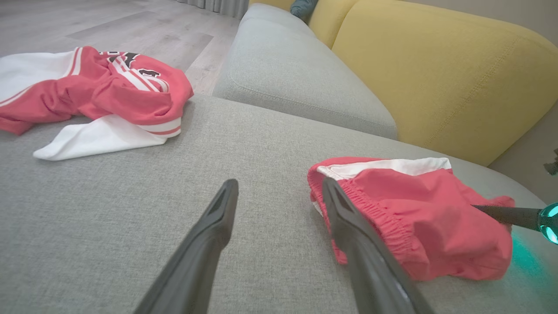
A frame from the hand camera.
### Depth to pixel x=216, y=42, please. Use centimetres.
191 cm.

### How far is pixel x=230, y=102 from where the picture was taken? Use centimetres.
37 cm.

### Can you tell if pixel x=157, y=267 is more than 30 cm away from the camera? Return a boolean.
False

